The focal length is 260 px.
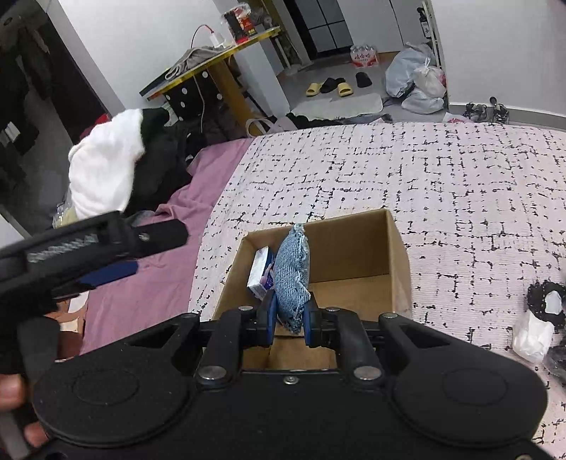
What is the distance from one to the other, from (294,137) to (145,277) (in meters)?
0.440

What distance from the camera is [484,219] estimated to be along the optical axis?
10.37 inches

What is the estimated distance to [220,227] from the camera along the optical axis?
468 mm

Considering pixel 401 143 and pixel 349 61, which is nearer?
pixel 401 143

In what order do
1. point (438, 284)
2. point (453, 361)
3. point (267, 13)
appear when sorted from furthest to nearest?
point (267, 13), point (438, 284), point (453, 361)

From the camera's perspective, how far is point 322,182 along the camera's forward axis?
425 millimetres

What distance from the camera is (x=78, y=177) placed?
1.828 feet

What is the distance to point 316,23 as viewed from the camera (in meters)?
2.255

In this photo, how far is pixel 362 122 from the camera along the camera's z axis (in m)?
1.336

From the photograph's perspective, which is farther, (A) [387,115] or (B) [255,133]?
(A) [387,115]

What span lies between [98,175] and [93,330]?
0.402m

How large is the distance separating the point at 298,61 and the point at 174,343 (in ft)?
10.736

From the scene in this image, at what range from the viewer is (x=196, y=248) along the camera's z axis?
18.39 inches

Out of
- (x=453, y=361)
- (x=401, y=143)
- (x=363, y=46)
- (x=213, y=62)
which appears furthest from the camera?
(x=363, y=46)

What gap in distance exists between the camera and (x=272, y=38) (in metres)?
2.285

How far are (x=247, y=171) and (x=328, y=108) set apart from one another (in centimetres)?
128.2

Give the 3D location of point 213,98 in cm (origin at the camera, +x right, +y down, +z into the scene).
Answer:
(-41.3, -72.1, 123.4)

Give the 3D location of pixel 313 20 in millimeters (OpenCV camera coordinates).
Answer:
(252, -2382, 2238)

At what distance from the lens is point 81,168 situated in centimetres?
55.5

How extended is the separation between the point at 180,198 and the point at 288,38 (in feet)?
9.318

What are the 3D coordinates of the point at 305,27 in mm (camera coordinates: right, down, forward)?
(165, -2359, 2343)

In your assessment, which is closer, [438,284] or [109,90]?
[438,284]

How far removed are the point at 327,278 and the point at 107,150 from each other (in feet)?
2.107
